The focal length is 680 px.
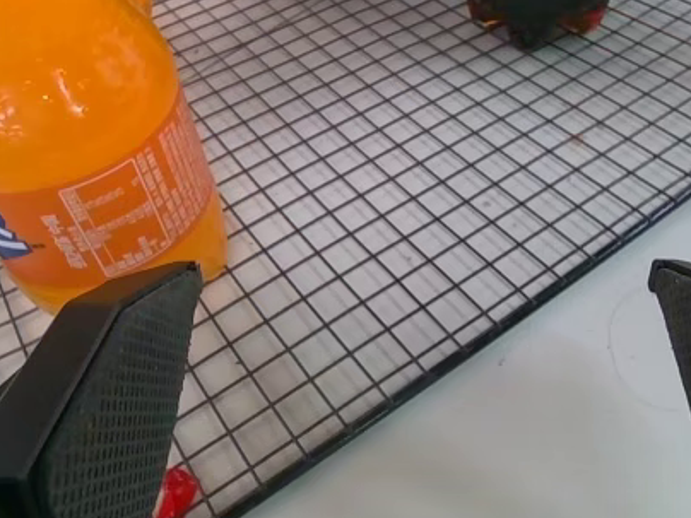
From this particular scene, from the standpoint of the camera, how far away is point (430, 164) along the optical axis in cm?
23.7

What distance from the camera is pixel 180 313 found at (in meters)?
0.099

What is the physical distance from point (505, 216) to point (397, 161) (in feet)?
0.148

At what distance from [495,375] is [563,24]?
160 mm

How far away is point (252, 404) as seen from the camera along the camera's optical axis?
18.7 centimetres

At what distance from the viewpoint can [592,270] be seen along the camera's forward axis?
7.84 inches

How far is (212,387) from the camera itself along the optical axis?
0.630 feet

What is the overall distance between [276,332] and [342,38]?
153mm

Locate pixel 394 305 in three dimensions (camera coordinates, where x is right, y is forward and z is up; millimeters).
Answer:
(14, 201, -13)

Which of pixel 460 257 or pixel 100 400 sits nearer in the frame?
pixel 100 400

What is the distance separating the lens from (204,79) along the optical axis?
0.288m

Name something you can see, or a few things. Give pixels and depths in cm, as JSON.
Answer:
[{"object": "bottom tier stand orange-drink bottles", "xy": [24, 64], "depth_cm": 14.2}]

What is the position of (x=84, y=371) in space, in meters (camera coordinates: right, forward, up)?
(-0.027, 0.070, -0.012)

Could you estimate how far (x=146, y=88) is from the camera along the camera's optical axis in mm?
161

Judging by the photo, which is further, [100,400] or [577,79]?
[577,79]

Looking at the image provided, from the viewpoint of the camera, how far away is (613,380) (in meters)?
0.177

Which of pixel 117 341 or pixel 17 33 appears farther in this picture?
pixel 17 33

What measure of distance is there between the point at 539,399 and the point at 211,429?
8.7 centimetres
